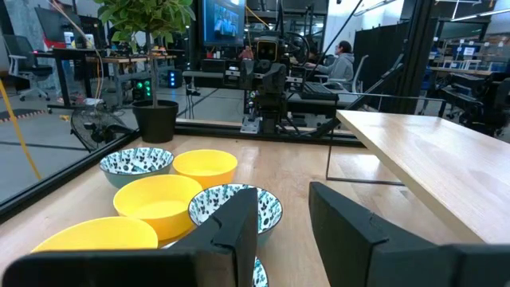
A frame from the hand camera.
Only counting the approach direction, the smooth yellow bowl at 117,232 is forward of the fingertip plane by 13 cm.
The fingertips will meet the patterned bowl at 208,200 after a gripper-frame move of 8 cm left, 13 cm down and 21 cm forward.
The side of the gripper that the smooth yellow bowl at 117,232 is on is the left.
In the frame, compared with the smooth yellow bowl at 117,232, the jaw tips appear higher.
